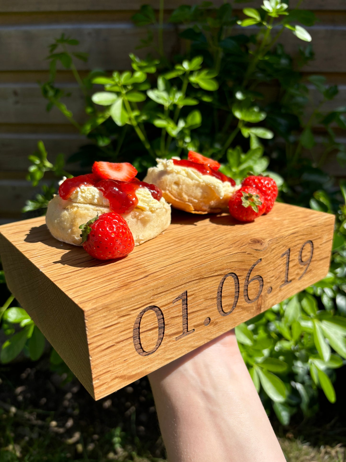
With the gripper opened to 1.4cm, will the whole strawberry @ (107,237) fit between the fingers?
Nope
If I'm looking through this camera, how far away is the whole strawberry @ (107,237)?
26.8cm
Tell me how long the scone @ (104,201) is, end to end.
6.9cm
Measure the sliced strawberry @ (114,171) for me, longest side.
2.6cm
